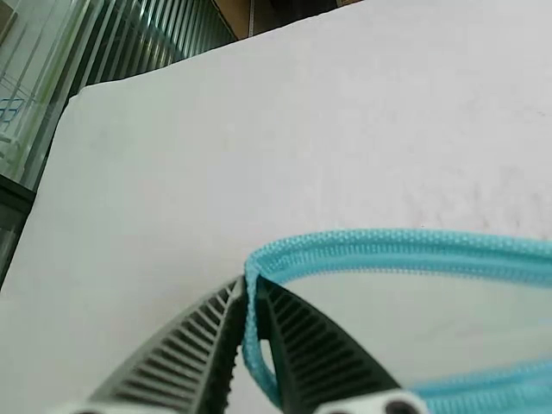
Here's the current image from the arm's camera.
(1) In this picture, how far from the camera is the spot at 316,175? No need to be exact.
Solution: about 30 cm
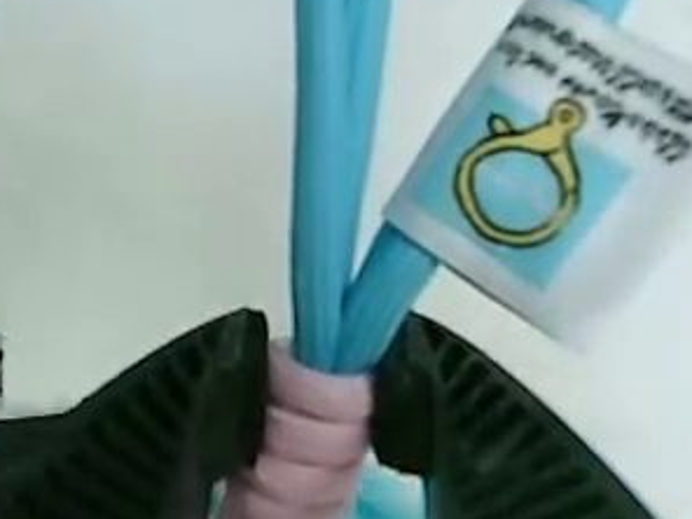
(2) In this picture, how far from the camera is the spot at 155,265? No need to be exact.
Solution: about 43 cm
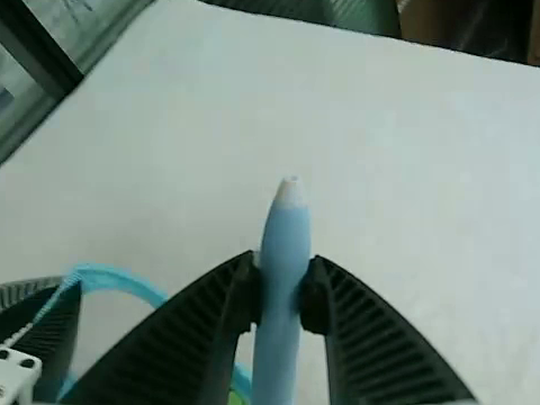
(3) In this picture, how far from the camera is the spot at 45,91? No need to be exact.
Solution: about 72 cm
